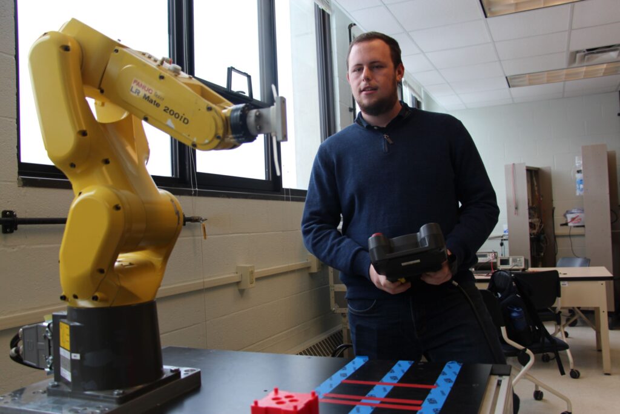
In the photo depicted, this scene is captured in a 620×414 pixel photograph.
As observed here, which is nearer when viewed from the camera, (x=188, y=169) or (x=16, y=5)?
(x=16, y=5)

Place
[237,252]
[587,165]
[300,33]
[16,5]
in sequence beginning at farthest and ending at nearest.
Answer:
[587,165] → [300,33] → [237,252] → [16,5]

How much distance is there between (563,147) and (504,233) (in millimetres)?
1449

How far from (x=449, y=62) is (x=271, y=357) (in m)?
4.87

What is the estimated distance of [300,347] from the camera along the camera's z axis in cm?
307

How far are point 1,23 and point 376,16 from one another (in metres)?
3.15

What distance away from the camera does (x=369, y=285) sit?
1408 millimetres

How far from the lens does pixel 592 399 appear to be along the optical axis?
3217 millimetres

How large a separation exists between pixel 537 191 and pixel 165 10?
237 inches

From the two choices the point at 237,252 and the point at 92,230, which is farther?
the point at 237,252

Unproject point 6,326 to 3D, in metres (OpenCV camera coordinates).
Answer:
(-0.84, 0.33, 1.41)

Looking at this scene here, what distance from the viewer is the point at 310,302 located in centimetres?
325

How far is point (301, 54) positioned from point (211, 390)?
122 inches

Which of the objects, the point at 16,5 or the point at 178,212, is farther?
the point at 16,5

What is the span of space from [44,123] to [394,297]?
93 cm

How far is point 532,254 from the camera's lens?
6.51 m

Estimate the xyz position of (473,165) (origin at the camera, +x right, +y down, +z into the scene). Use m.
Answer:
(0.47, -0.12, 1.47)

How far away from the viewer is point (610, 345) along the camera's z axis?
461cm

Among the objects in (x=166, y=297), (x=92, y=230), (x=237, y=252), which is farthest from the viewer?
(x=237, y=252)

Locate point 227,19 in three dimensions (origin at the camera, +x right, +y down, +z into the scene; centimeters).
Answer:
(-46, -105, 285)

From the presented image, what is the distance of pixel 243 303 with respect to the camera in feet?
8.32

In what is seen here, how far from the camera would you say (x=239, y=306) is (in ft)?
8.21

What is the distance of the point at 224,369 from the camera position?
1050 millimetres
